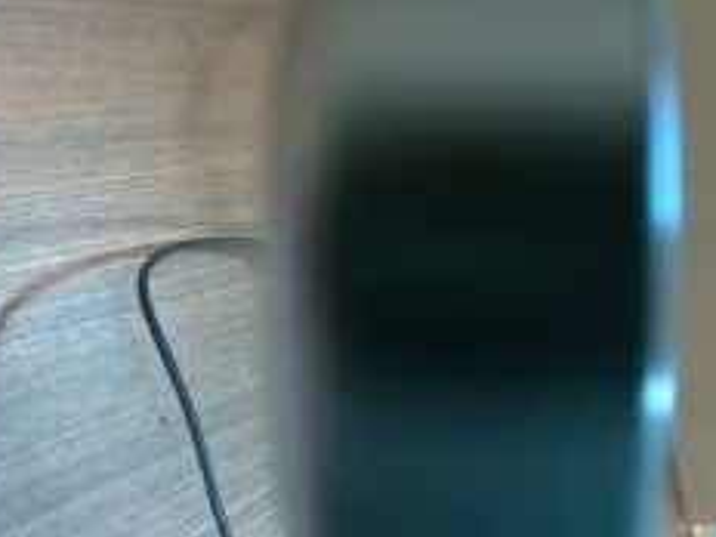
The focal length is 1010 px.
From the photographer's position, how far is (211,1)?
0.503m

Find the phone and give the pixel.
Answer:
(476, 288)

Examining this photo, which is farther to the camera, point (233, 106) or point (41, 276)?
point (233, 106)

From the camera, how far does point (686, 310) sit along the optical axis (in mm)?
936

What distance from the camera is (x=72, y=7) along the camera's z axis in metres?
0.432

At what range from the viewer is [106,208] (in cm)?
43.2

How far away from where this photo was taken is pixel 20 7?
1.347 feet

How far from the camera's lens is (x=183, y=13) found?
0.485 meters

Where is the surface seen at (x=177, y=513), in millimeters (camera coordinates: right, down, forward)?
(-74, 104, 439)

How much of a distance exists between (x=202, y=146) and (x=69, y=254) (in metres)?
0.097

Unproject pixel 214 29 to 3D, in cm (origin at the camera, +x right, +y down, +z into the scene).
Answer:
(-6.8, -11.7, 50.2)

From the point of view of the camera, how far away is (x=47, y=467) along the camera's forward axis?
391 mm

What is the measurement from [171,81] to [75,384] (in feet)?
0.485

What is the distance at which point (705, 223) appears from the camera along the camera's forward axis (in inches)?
35.77

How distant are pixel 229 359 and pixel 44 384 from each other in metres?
0.100

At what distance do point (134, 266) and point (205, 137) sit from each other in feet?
0.264
